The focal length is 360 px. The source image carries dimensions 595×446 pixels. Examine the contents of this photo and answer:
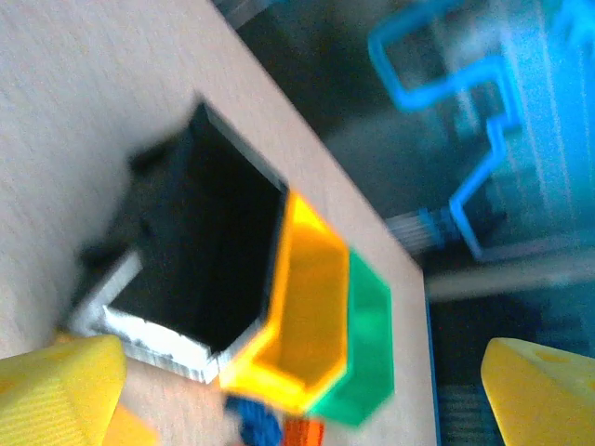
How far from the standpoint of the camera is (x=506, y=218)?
731 mm

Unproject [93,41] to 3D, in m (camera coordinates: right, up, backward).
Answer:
(-0.172, 0.153, -0.302)

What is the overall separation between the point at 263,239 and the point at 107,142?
5.88 inches

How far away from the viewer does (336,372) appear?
1.135 feet

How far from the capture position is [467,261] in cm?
86.9

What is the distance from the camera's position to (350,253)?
42.6 cm

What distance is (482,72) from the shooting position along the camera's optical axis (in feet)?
1.630

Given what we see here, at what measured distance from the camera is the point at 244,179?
0.338 m

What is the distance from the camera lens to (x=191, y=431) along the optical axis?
286 millimetres

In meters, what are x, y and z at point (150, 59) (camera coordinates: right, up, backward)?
(-0.143, 0.158, -0.350)

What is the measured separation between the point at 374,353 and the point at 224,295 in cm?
24.5

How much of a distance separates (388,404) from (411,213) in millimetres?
367

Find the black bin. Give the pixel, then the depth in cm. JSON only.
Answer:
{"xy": [200, 242], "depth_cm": 34.0}

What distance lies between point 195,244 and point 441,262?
28.04 inches

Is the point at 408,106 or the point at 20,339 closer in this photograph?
the point at 20,339

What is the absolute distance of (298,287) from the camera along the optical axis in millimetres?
428

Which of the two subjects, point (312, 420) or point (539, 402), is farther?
point (312, 420)

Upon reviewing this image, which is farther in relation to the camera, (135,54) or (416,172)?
(416,172)
